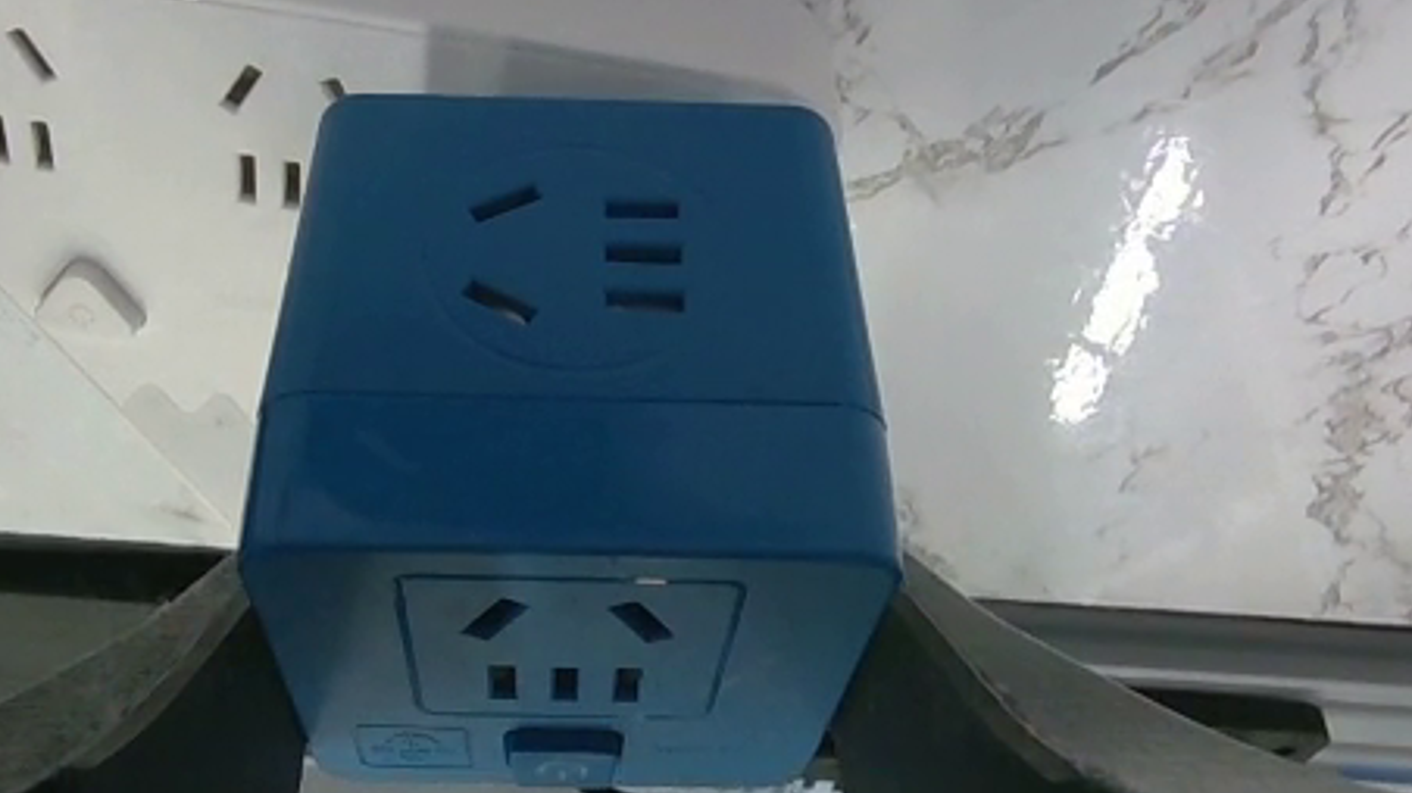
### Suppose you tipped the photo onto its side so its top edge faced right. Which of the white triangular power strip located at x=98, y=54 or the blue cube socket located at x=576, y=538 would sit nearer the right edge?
the white triangular power strip

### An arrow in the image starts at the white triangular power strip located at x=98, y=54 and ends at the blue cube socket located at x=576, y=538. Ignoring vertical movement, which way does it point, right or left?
right

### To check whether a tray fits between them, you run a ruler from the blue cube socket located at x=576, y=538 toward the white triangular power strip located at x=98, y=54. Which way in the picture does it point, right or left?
left

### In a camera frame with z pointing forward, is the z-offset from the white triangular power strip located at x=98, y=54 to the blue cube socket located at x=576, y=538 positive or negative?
negative

